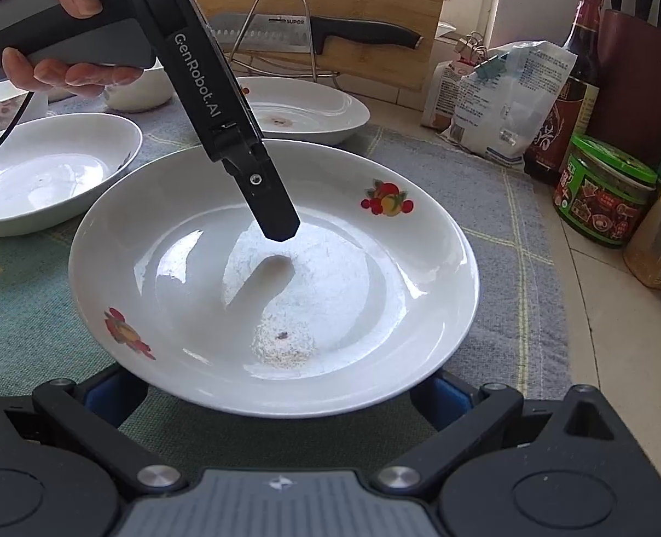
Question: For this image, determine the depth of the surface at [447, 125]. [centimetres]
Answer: 46.9

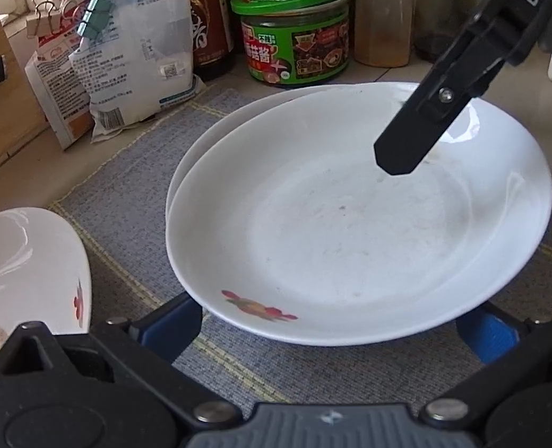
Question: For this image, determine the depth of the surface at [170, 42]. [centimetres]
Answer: 29.2

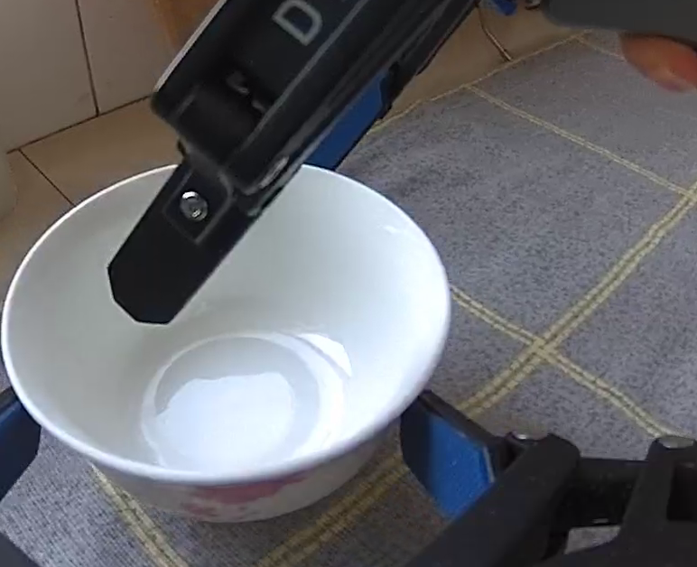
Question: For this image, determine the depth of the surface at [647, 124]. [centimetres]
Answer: 38.5

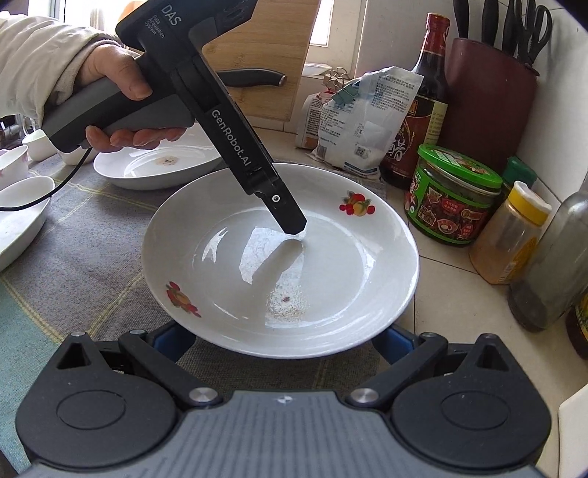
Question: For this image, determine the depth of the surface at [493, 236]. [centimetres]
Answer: 21.2

